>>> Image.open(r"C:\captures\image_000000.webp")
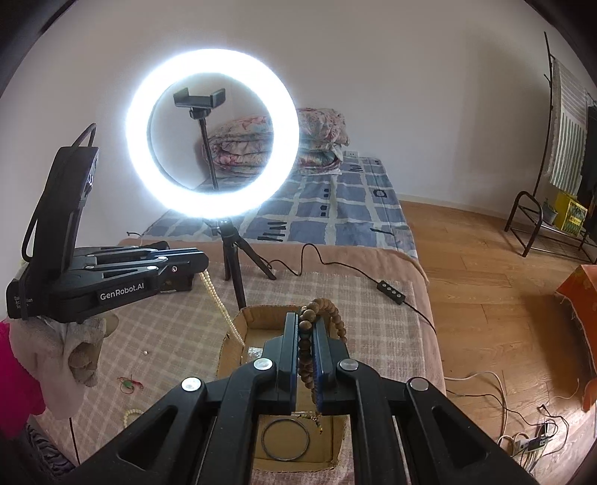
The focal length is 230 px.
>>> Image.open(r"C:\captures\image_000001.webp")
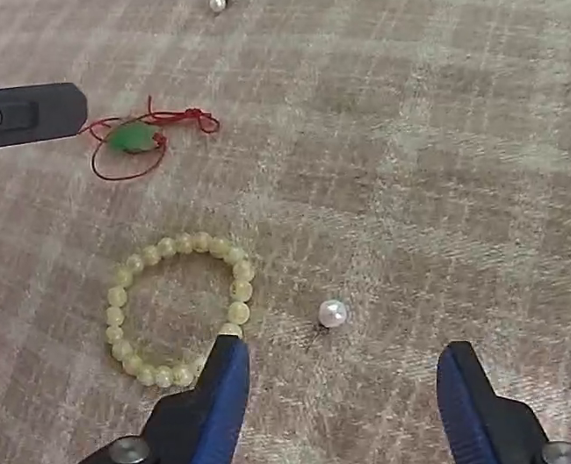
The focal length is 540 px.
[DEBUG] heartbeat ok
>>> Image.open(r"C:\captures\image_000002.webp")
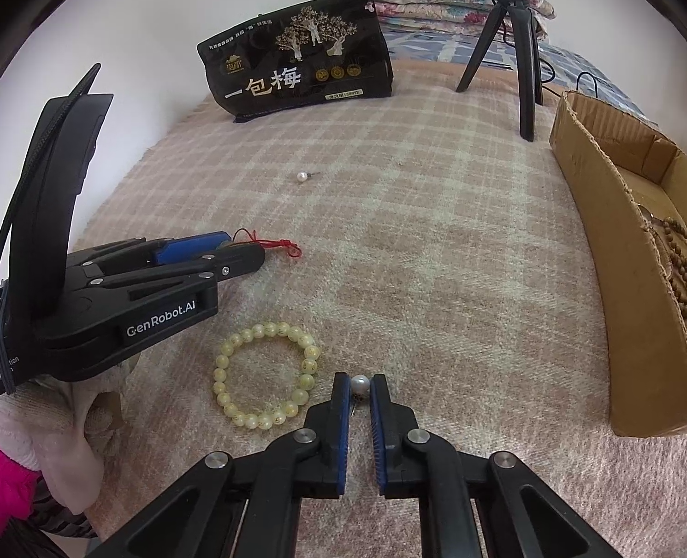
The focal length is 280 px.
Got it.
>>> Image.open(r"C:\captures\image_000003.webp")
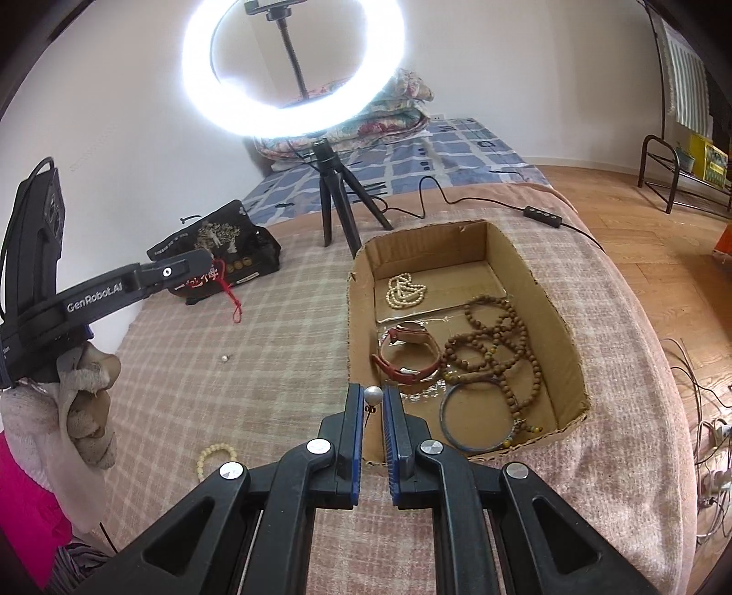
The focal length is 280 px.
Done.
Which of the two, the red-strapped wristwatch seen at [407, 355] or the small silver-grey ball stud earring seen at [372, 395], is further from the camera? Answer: the red-strapped wristwatch
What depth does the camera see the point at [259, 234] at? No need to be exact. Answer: 0.42 m
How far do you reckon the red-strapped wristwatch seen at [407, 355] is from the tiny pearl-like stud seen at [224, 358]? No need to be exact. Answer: 0.25 m
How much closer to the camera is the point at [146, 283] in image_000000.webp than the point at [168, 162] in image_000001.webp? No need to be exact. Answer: 0.10 m
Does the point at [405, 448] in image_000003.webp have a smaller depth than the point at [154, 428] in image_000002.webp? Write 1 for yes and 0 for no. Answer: 1
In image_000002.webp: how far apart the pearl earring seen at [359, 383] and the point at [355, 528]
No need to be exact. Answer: 0.07 m
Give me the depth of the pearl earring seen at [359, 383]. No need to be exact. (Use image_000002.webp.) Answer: 0.12 m
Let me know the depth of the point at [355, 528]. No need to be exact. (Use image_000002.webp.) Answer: 0.09 m
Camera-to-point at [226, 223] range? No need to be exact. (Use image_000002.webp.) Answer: 0.21 m
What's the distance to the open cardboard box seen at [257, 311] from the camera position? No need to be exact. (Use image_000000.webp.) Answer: 0.39 m
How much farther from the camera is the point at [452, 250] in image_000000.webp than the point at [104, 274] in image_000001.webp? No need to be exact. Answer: 0.87 m
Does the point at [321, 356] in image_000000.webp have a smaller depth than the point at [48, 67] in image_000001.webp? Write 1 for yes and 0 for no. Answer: 1
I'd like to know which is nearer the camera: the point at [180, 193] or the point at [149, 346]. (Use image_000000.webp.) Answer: the point at [180, 193]
